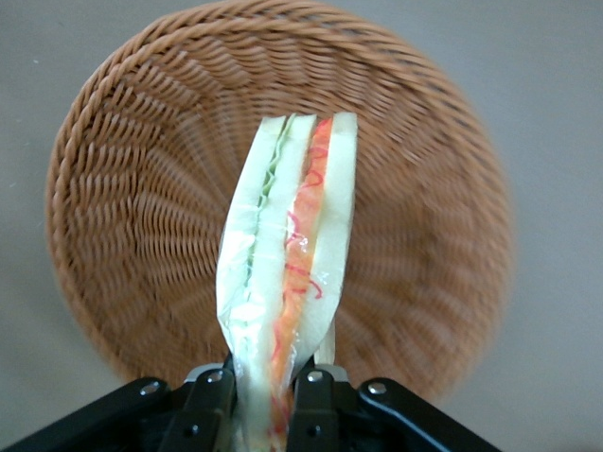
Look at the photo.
- camera range to the sandwich at x=287, y=273: 5.3 in
- the point at x=380, y=35 range from camera: 7.3 in
- farther target (the point at x=478, y=71, the point at x=184, y=253): the point at x=184, y=253
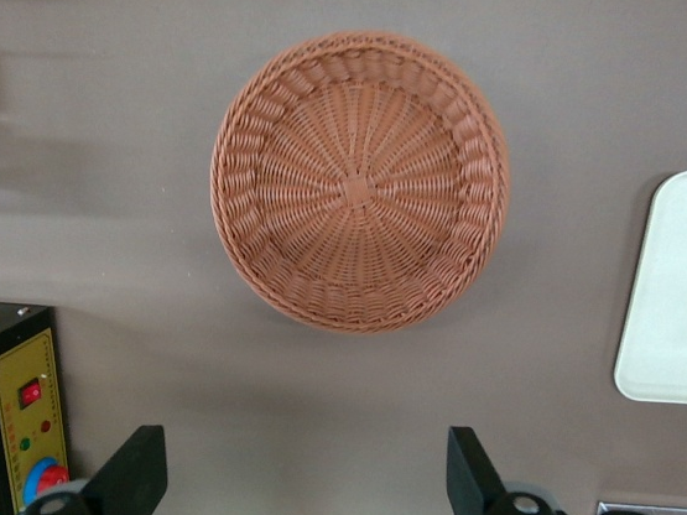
- camera range to the basket at x=360, y=180: 20.2 in
- the point at x=11, y=452 range from camera: 20.2 in
